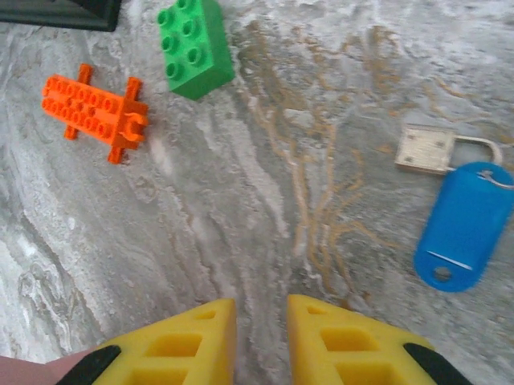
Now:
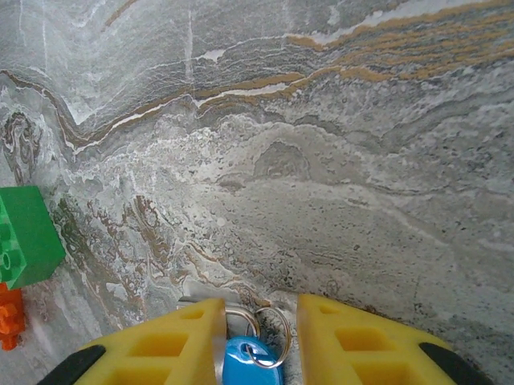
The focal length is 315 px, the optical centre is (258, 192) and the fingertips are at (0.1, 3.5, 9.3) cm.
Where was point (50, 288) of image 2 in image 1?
[194, 109]
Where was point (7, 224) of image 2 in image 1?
[198, 21]
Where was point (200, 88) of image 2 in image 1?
out of view
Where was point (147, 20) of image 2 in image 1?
out of view
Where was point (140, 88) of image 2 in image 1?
out of view
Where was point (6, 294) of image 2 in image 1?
[135, 105]
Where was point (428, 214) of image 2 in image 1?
out of view
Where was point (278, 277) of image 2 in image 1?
out of view
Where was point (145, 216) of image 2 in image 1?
[378, 46]
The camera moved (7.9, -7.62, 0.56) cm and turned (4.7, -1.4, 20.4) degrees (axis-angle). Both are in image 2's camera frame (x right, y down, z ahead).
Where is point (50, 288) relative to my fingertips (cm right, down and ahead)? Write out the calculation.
In image 1: (194, 109)
Lens distortion: small
With the camera's turn undone = (194, 109) rotated by (-4.7, 1.4, -20.4) degrees = (183, 161)
Parallax in x = 183 - 50 = 133 px
Pixels from centre = 183 - 258 = -75 px
Depth = (focal length * move right - pixels from centre * move ahead) / parallax = (315 * 7.9 - (-75) * 0.56) / 133 = (2488.5 - (-42)) / 133 = 2530.5 / 133 = 19.0 cm
Right of the camera ≈ -12.7 cm
Down from the camera ≈ 5.9 cm
Offset = (right, down, depth) - fingertips = (-12.7, 5.9, 19.0) - (0.1, 3.5, 9.3) = (-12.8, 2.4, 9.7) cm
Is that point where the fingertips would close? no
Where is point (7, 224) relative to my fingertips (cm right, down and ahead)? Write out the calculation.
In image 1: (198, 21)
Lens distortion: small
With the camera's turn undone = (198, 21) rotated by (-4.7, 1.4, -20.4) degrees = (159, 82)
Parallax in x = 159 - 7 = 152 px
Pixels from centre = 159 - 258 = -99 px
Depth = (focal length * move right - pixels from centre * move ahead) / parallax = (315 * 7.9 - (-99) * 0.56) / 152 = (2488.5 - (-55.44)) / 152 = 2543.94 / 152 = 16.7 cm
Right of the camera ≈ -13.5 cm
Down from the camera ≈ 1.7 cm
Offset = (right, down, depth) - fingertips = (-13.5, 1.7, 16.7) - (0.1, 3.5, 9.3) = (-13.6, -1.8, 7.4) cm
Is that point where the fingertips would close? no
